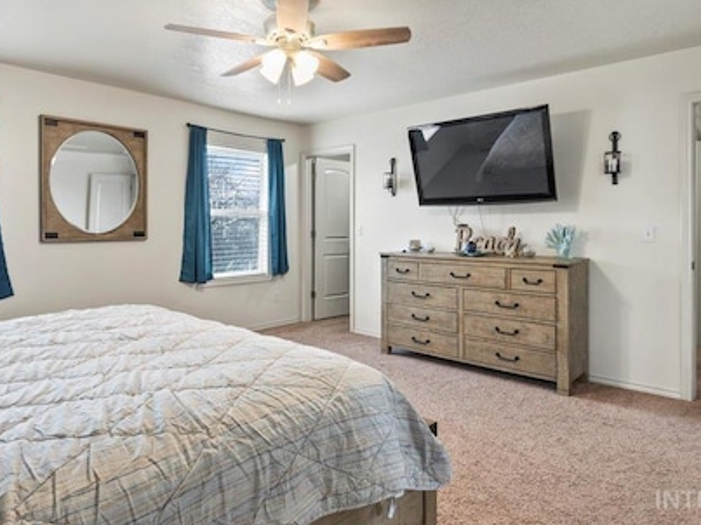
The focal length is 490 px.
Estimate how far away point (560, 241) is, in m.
3.717
